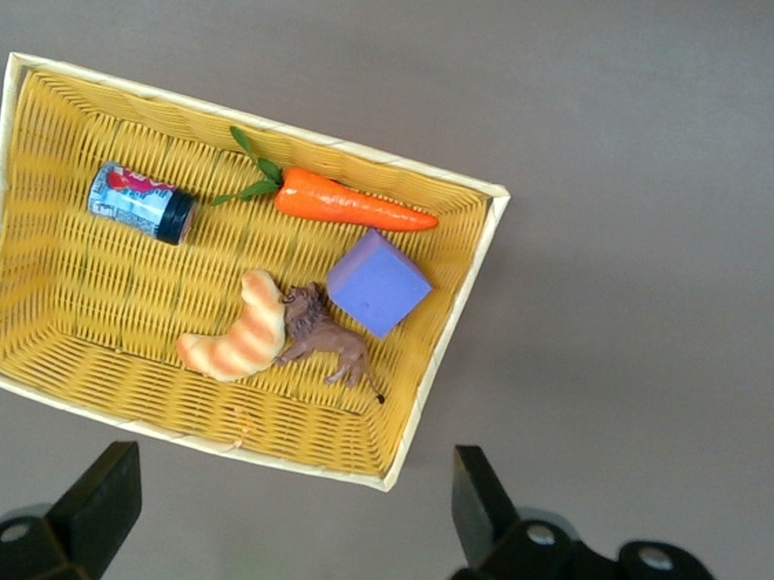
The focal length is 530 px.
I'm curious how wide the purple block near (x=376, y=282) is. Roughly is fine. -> Around 3 inches
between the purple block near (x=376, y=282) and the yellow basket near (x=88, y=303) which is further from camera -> The yellow basket
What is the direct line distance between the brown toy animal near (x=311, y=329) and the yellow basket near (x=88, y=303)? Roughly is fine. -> Around 8 inches
